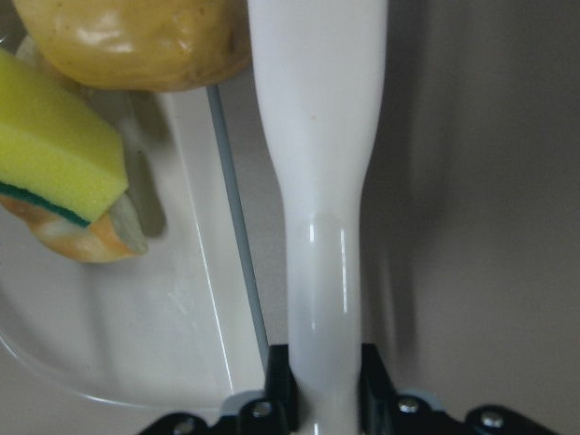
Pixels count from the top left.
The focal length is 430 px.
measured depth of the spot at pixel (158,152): 20.2cm
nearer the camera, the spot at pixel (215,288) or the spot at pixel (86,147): the spot at pixel (86,147)
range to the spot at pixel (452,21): 17.7cm
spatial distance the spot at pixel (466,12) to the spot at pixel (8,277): 25.3cm
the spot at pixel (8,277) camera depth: 22.6cm
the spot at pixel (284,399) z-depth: 12.3cm
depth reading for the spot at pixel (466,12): 17.5cm
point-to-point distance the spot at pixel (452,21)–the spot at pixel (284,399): 15.8cm
